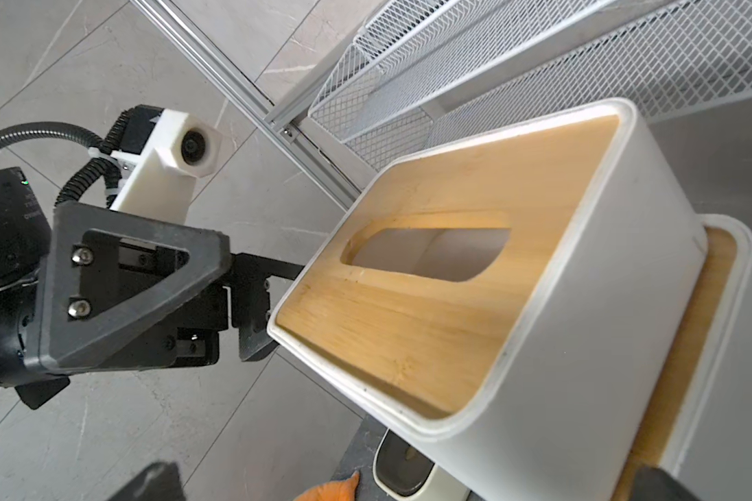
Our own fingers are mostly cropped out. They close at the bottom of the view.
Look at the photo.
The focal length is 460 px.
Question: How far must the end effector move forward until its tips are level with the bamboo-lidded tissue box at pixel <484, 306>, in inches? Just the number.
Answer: 2.0

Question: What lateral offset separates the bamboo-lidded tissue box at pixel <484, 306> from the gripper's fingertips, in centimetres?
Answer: 2.0 to the right

